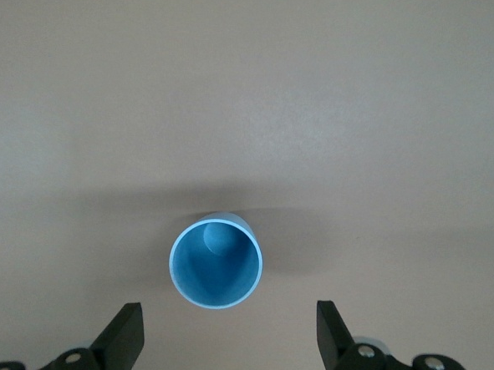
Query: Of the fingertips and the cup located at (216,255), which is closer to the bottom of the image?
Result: The fingertips are nearer the bottom of the image than the cup located at (216,255).
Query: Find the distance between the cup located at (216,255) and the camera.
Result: The distance between the lens and the cup located at (216,255) is 36.4 centimetres.
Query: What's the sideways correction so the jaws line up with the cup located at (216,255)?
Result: The off-center distance of the cup located at (216,255) from the gripper centerline is 2.6 centimetres to the left.
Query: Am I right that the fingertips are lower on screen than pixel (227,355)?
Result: No.
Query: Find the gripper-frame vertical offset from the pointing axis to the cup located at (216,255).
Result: In the gripper frame, the vertical correction needed to align with the cup located at (216,255) is 3.5 centimetres down.
